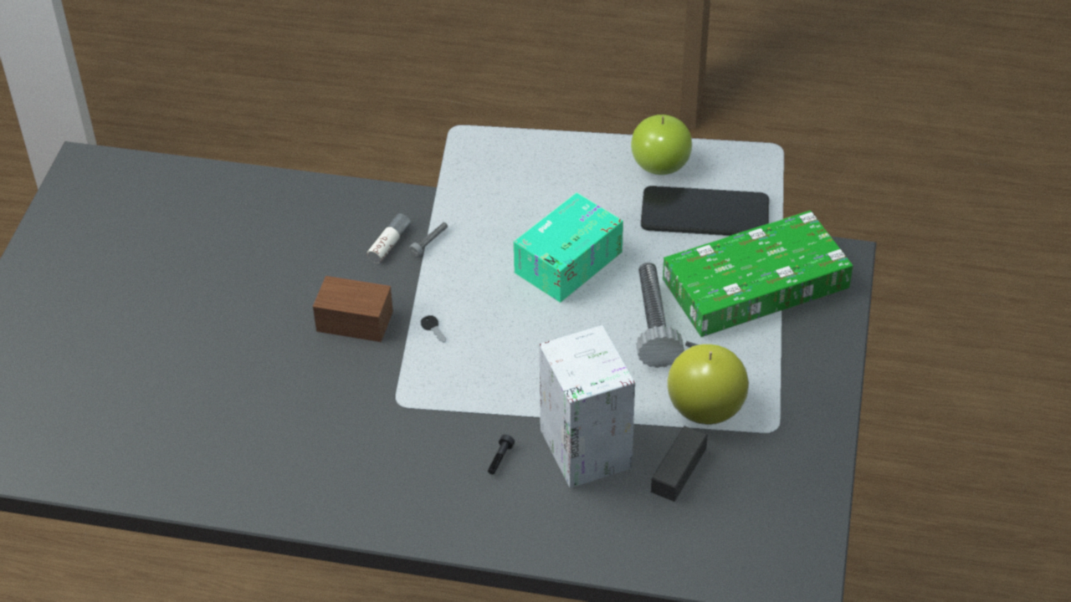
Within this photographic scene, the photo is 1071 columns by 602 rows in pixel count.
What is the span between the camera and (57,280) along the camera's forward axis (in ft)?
6.591

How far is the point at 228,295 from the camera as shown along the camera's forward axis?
199.1 cm

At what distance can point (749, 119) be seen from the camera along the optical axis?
359.8 cm

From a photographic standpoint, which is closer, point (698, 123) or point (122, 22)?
point (698, 123)

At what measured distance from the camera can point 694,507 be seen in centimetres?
178.9

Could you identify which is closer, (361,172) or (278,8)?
(361,172)

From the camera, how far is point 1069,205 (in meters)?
3.422

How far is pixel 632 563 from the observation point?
174.5 centimetres

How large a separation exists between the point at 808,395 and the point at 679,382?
153 mm

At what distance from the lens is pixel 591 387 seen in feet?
5.650

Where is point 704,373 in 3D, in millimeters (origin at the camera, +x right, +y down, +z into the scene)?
(165, 71, 1809)

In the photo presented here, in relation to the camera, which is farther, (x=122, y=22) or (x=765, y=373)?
(x=122, y=22)

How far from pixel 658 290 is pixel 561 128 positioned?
1674 mm

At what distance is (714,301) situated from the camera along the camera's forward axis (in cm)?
192.5

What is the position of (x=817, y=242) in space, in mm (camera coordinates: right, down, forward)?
(303, -63, 1984)

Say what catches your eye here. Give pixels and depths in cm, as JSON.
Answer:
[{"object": "battery", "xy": [388, 238], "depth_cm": 202.3}, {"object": "key", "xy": [433, 327], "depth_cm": 194.9}]

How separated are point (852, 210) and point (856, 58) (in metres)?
0.442

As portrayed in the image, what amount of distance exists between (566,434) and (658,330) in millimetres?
184
